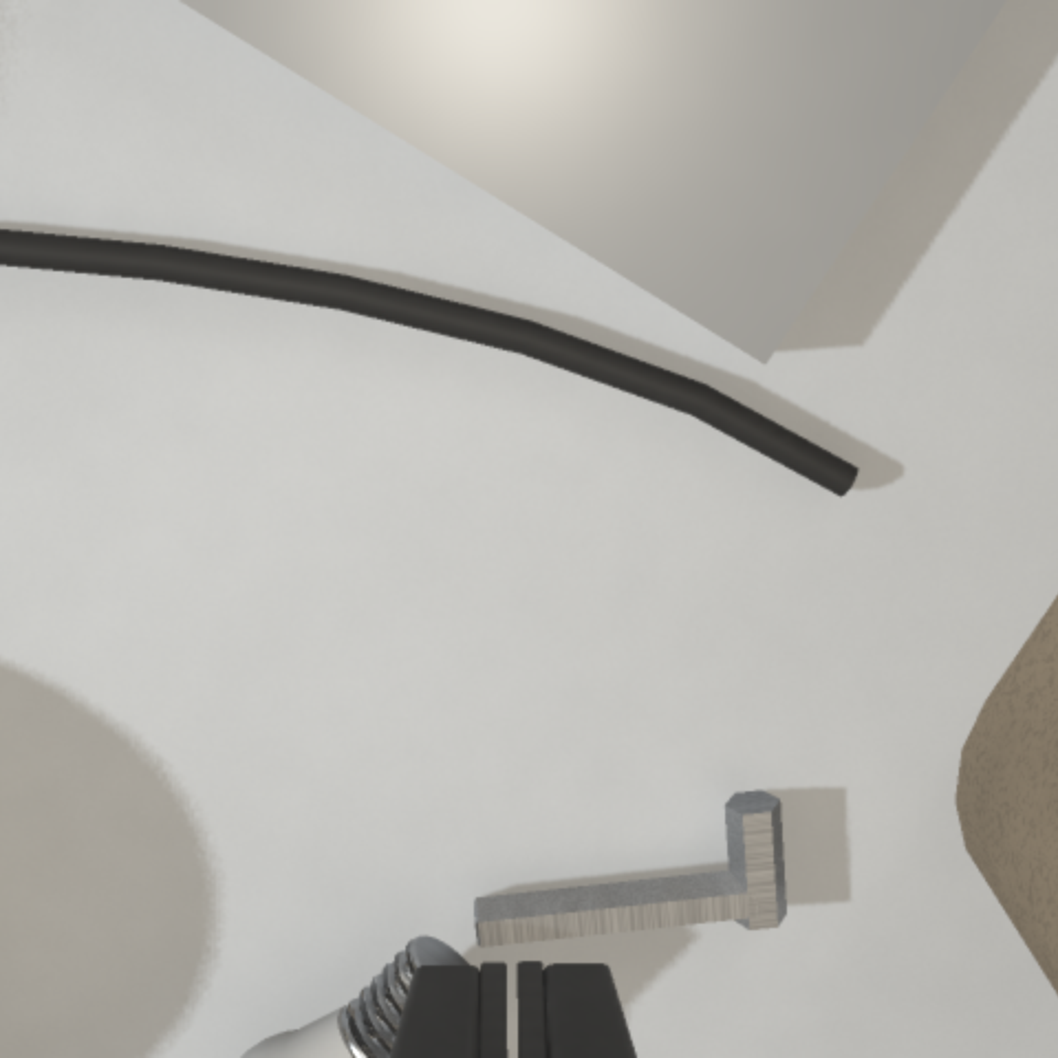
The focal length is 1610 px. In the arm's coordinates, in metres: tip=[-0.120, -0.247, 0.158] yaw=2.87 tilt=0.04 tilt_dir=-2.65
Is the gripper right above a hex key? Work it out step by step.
Hex key: at (657, 898)
Going straight down, the gripper lands at: (486, 566)
Gap right in the image ≈ 0.026 m
Gap up in the image ≈ -0.052 m
Image right, in the arm's axes = (cos(yaw), sin(yaw)) = (cos(2.87), sin(2.87)) = (-0.963, 0.268)
Image up, in the arm's axes = (-sin(yaw), cos(yaw)) = (-0.268, -0.963)
Move = gap right × image right + gap up × image up = 0.026 × (-0.963, 0.268) + (-0.052) × (-0.268, -0.963) = (-0.011, 0.057) m
Goal = tip + move = (-0.120, -0.247) + (-0.011, 0.057) = (-0.131, -0.190) m
Distance to move = √((-0.011)² + 0.057²) = 0.058 m
Lined up (within 0.02 m)? 0.058 ≥ 0.02, so no
